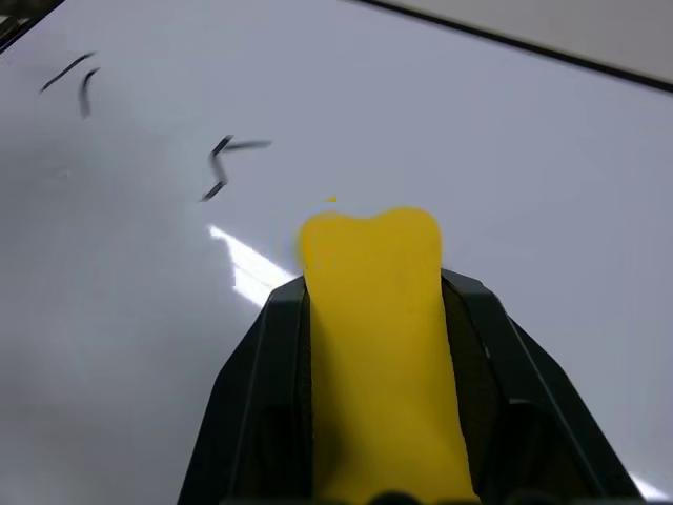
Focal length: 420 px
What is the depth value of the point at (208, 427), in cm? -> Roughly 6.1 centimeters from the viewpoint.
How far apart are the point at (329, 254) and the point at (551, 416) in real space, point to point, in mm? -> Just about 53 millimeters.
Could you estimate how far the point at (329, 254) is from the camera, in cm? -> Around 9.5 centimeters.
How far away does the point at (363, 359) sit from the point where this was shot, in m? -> About 0.087 meters from the camera.
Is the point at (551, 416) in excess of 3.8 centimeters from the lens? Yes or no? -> Yes
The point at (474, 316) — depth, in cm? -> Depth: 7.7 centimeters.
